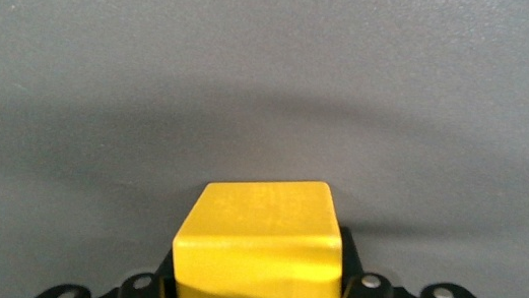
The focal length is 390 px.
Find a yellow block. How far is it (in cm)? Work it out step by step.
Position in the image: (257, 246)
Edges: (175, 269), (340, 269)
Apparent size = 340 - 175 = 165 px
Physical size ~ 4.8 cm
Distance from the camera = focal length * physical size / apparent size = 390 * 4.8 / 165 = 11.3 cm
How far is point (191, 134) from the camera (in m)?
0.16
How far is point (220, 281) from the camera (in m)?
0.12
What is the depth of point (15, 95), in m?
0.16
